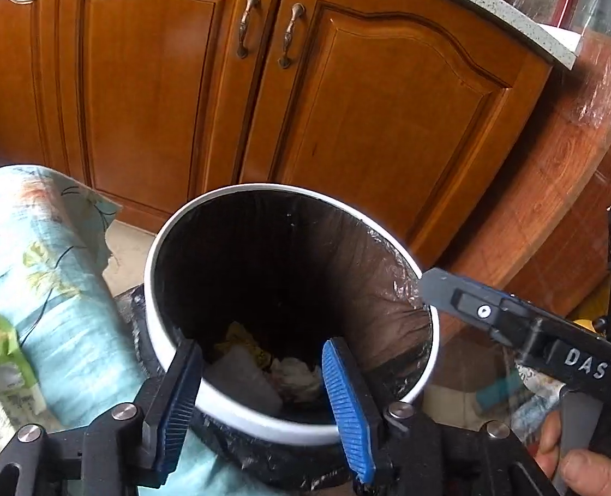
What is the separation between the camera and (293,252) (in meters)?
0.311

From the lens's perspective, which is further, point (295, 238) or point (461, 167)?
point (461, 167)

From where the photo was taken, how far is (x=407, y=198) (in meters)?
0.673

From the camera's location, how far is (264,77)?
0.534 meters

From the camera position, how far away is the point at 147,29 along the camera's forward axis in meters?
0.483

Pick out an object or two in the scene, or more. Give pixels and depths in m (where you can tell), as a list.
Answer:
- bin [169, 324]: 0.173 m
- yellow scrap [243, 337]
- pale blue floral cloth [1, 237]: 0.201 m
- black bag [372, 259]: 0.288 m

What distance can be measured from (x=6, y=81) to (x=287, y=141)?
2.476 ft

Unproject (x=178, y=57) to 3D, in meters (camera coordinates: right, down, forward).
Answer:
(-0.215, -0.344, 0.522)

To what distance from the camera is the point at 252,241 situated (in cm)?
29.2

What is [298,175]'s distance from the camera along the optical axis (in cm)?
66.7

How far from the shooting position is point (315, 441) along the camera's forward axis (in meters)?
0.157

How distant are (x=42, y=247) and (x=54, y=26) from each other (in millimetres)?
615

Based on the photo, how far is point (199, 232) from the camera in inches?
9.70

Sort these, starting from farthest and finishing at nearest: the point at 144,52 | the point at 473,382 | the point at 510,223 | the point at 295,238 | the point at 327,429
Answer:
the point at 473,382 → the point at 510,223 → the point at 144,52 → the point at 295,238 → the point at 327,429

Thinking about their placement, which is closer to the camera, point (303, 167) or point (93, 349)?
point (93, 349)

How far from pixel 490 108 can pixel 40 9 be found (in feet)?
3.004

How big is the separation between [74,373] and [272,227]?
0.196 m

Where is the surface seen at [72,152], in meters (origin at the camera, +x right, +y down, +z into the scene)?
(-0.571, -0.246, 0.699)
